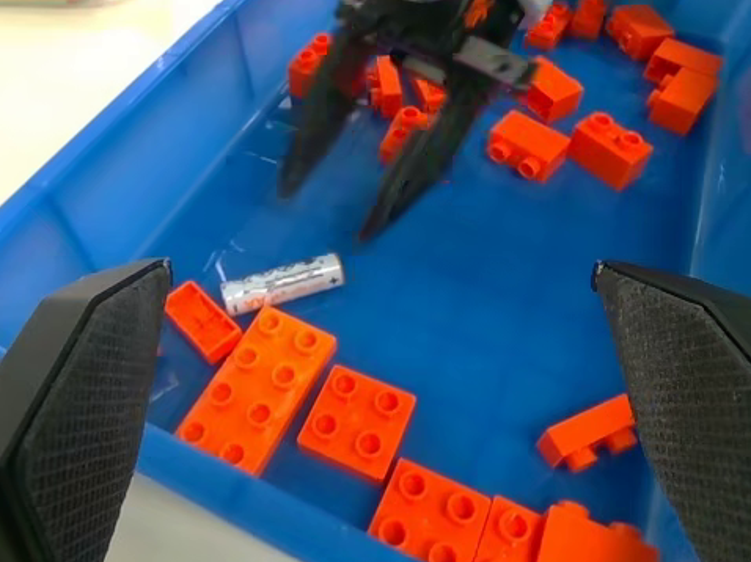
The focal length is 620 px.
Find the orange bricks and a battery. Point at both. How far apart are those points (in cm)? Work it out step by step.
Orange bricks: at (258, 391), depth: about 20.5 cm
Battery: at (282, 280), depth: about 23.4 cm
Gap across the image: about 3.6 cm
Depth gap = 23.4 - 20.5 = 2.9 cm
Straight-line distance = sqrt(gap across the image^2 + depth gap^2) = sqrt(3.6^2 + 2.9^2) = 4.6 cm
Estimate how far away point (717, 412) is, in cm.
7.0
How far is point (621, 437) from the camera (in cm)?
19.1
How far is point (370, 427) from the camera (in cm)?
19.7
